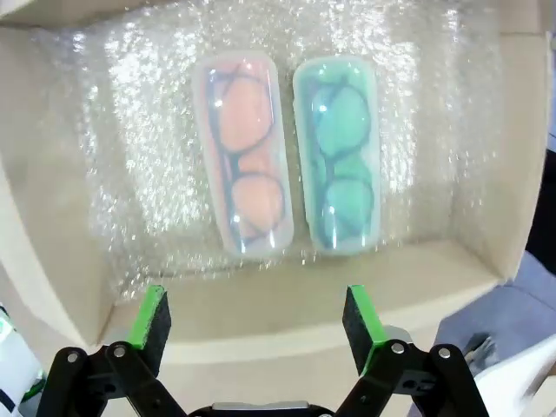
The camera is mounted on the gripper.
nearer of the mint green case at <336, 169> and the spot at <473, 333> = the mint green case at <336, 169>
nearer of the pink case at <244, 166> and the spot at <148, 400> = the spot at <148, 400>
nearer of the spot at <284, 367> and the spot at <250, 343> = the spot at <250, 343>
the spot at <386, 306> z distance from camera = 22.7 centimeters
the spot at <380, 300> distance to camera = 23.3 centimeters
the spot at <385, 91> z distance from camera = 23.6 centimeters
